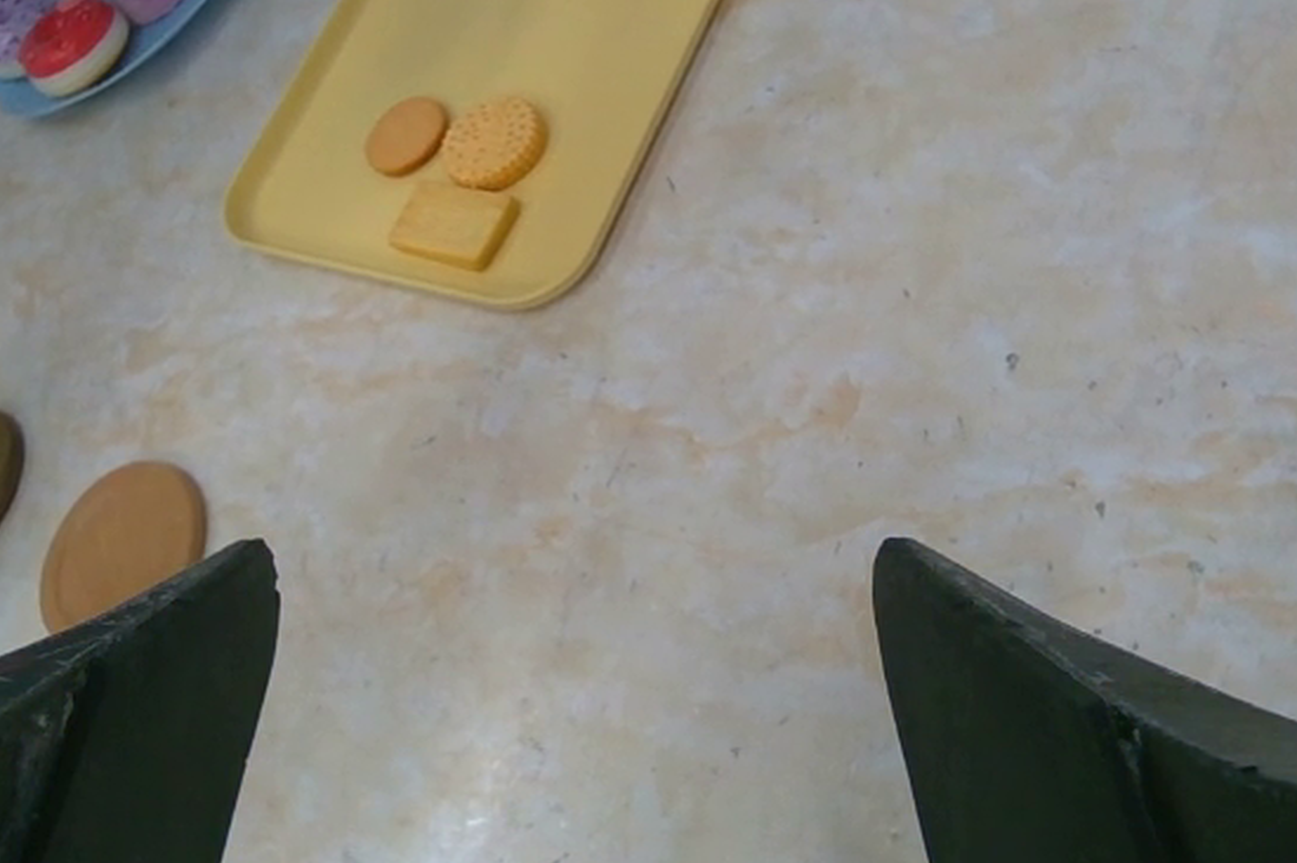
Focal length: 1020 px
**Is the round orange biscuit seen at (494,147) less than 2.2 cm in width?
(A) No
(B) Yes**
(A)

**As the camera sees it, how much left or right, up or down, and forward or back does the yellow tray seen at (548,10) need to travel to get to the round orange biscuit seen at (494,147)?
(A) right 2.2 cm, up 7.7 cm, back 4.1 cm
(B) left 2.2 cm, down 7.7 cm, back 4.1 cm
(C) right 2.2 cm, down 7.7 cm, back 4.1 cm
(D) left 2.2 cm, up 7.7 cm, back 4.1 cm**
(B)

